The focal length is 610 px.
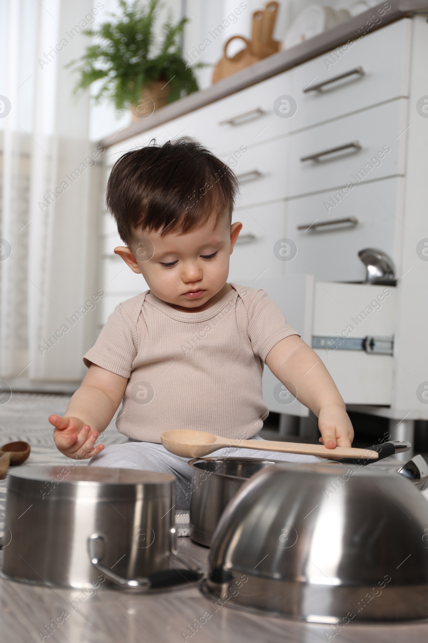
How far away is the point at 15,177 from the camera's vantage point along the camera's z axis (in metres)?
2.56

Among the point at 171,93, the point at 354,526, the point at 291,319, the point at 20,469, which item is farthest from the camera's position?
the point at 171,93

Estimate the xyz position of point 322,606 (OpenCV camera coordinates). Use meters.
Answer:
(0.07, 0.19, 0.42)

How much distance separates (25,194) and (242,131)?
3.99 feet

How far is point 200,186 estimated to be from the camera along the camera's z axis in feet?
2.57

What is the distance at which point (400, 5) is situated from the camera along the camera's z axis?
4.20ft

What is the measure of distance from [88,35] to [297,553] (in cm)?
253

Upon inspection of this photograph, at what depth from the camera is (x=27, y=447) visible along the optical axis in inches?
41.2

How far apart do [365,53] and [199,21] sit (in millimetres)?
1813

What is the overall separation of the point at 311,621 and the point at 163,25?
110 inches

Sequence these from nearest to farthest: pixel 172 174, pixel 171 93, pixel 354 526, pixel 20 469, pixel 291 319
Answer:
1. pixel 354 526
2. pixel 20 469
3. pixel 172 174
4. pixel 291 319
5. pixel 171 93

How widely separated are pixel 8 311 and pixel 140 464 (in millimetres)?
2066

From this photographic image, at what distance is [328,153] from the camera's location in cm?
151

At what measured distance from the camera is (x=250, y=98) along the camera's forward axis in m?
1.78

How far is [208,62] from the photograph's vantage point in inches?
111

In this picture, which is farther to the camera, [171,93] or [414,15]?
[171,93]

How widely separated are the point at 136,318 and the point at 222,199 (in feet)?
0.68

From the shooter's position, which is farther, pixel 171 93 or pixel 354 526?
pixel 171 93

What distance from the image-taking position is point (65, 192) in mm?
2635

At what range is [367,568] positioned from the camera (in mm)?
418

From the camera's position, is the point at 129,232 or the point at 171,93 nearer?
the point at 129,232

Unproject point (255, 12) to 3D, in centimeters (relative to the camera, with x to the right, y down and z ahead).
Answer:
(14, -103, 202)

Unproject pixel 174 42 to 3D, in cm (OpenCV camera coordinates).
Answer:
(-17, -120, 263)
